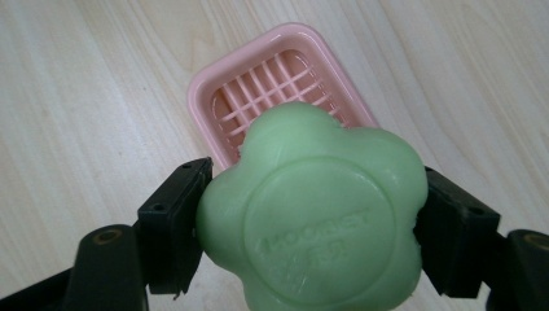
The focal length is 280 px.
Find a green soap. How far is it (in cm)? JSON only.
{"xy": [307, 210], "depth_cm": 6.5}
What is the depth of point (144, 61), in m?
0.19
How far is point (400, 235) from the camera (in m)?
0.07
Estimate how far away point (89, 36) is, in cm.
19.1
